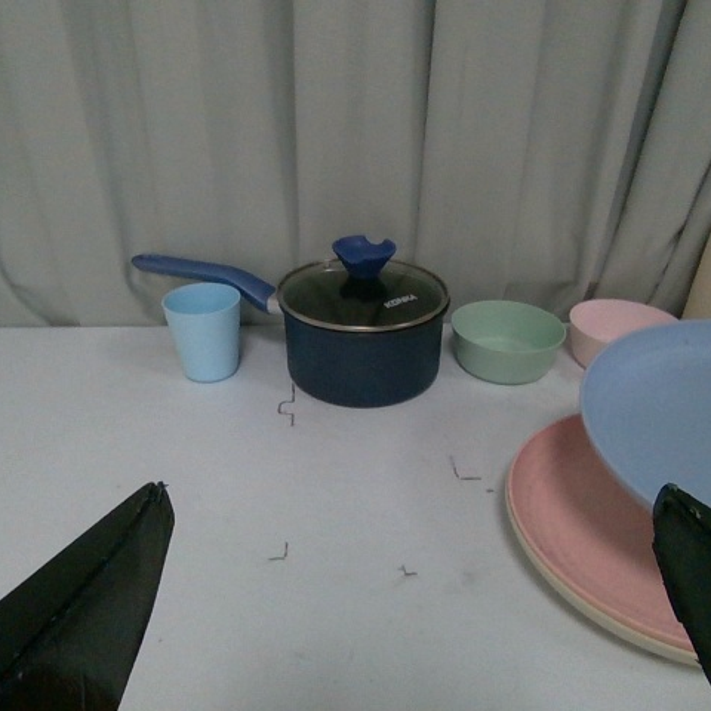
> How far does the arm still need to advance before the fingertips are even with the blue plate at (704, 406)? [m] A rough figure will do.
0.27 m.
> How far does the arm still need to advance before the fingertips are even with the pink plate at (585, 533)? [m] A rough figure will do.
0.23 m.
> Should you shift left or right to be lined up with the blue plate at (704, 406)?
Right.
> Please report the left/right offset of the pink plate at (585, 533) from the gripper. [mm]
Right: 164 mm.
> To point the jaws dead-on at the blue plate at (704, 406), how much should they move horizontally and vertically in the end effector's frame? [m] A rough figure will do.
Right: 0.25 m, down: 0.17 m.
